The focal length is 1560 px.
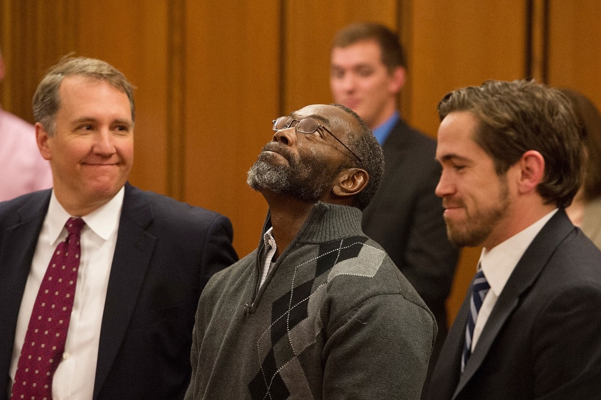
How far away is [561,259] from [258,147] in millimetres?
4044

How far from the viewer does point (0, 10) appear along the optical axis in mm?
8312

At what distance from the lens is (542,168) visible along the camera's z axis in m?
4.00

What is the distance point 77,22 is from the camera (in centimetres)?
845

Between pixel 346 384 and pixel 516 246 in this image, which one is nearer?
pixel 346 384

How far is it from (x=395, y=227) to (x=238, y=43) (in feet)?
7.73

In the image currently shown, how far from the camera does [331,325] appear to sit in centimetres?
295

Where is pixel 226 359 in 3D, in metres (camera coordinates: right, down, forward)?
(-0.15, 0.33, 3.25)

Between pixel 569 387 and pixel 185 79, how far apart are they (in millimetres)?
4885

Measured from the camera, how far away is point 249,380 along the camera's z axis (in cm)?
310

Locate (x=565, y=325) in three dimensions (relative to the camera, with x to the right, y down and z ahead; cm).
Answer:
(58, 28, 345)

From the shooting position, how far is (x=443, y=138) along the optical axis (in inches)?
168

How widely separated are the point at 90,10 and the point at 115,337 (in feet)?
15.0

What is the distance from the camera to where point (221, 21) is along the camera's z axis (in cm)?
784

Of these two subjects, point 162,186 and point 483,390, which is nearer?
point 483,390

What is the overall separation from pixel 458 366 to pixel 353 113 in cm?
87

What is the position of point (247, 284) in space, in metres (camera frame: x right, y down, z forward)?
(-0.12, 0.19, 3.47)

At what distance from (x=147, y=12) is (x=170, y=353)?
4193mm

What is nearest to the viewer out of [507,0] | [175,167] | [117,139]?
[117,139]

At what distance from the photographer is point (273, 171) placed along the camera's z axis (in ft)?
10.9

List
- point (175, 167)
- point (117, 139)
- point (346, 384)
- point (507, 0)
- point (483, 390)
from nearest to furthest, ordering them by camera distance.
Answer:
point (346, 384) < point (483, 390) < point (117, 139) < point (507, 0) < point (175, 167)

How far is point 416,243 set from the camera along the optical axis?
5.64m

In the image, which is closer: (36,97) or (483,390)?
(483,390)
